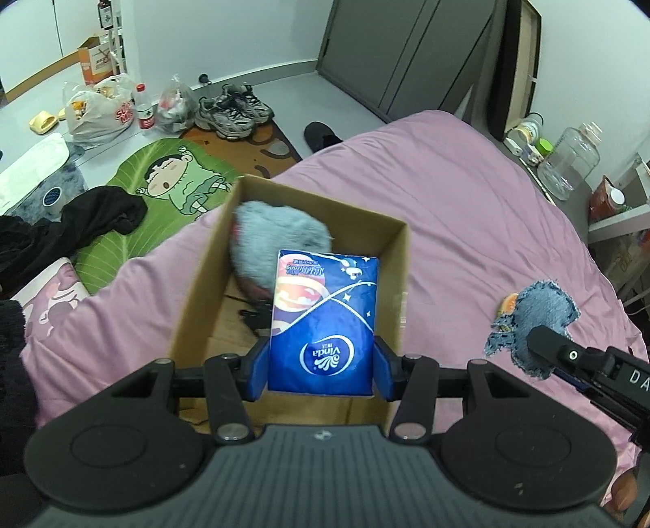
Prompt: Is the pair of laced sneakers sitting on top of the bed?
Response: No, the sneakers are on the floor.

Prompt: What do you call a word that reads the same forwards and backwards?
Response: A palindrome

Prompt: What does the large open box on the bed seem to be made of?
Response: It seems to be made of brown cardboard.

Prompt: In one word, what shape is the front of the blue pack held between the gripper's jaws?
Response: Rectangular

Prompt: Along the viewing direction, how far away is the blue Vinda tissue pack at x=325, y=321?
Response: From where the picture was taken, the blue Vinda tissue pack at x=325, y=321 is about 13.4 centimeters away.

